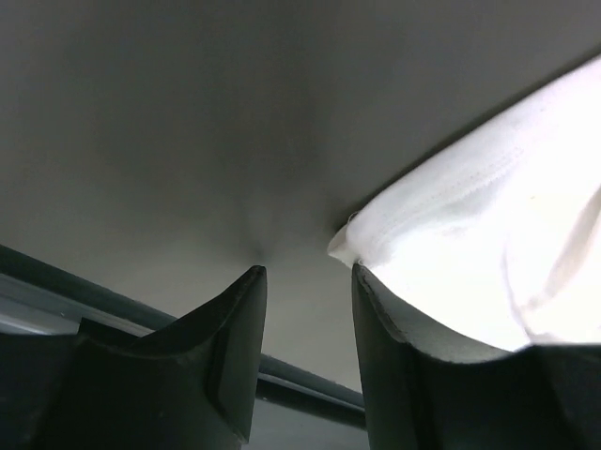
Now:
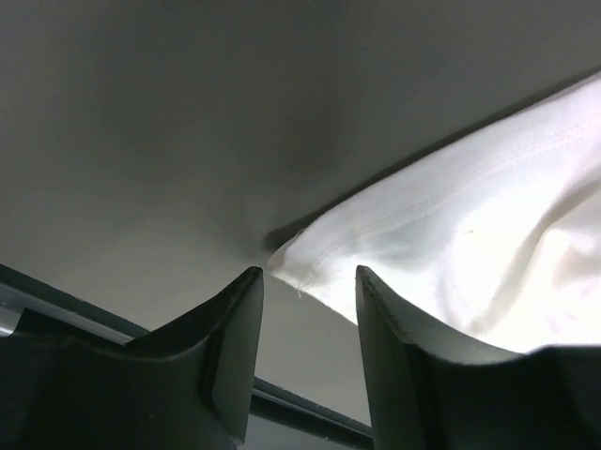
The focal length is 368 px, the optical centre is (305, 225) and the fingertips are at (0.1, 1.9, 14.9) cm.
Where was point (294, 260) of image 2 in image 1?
[353, 240]
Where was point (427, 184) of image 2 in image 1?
[494, 149]
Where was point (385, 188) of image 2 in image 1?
[450, 157]
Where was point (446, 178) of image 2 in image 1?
[512, 141]
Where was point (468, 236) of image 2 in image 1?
[530, 203]
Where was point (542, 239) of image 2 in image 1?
out of view
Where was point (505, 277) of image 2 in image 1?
[567, 246]
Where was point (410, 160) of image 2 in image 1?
[475, 125]
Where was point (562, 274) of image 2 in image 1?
out of view
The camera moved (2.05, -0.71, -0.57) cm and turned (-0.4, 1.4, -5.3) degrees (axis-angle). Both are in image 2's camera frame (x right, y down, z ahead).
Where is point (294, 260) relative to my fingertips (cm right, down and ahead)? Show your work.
Match in image 1: (353, 240)
Lens distortion: small
Without the rotation = (353, 240) rotated by (0.4, -1.4, 5.3) degrees = (342, 241)
Parallax in x = 342 - 294 = 48 px
Pixels from centre = 342 - 305 = 37 px
Depth = (focal length × move right - pixels from centre × move ahead) / parallax = (368 × 2.05 - 37 × (-0.57)) / 48 = (754.4 - (-21.09)) / 48 = 775.49 / 48 = 16.2 cm
Right of the camera = (x - centre x) × depth / focal length = (294 - 305) × 16.2 / 368 = -0.5 cm
Down from the camera = (y - centre y) × depth / focal length = (260 - 225) × 16.2 / 368 = 1.5 cm
Offset = (right, down, depth) - fingertips = (-0.5, 1.5, 16.2) - (0.1, 1.9, 14.9) = (-0.6, -0.4, 1.3) cm
Is that point where the fingertips would close? maybe
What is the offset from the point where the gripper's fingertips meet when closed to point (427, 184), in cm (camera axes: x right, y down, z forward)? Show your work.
Match in image 1: (494, 149)
Lens distortion: small
Without the rotation = (494, 149) rotated by (0.4, -1.4, 5.3) degrees = (489, 164)
Parallax in x = 489 - 427 = 62 px
Pixels from centre = 489 - 305 = 184 px
Depth = (focal length × move right - pixels from centre × move ahead) / parallax = (368 × 2.05 - 184 × (-0.57)) / 62 = (754.4 - (-104.88)) / 62 = 859.28 / 62 = 13.9 cm
Right of the camera = (x - centre x) × depth / focal length = (427 - 305) × 13.9 / 368 = 4.6 cm
Down from the camera = (y - centre y) × depth / focal length = (184 - 225) × 13.9 / 368 = -1.5 cm
Offset = (right, down, depth) - fingertips = (4.6, -1.5, 13.9) - (0.1, 1.9, 14.9) = (4.5, -3.4, -1.0) cm
Is that point where the fingertips would close? no
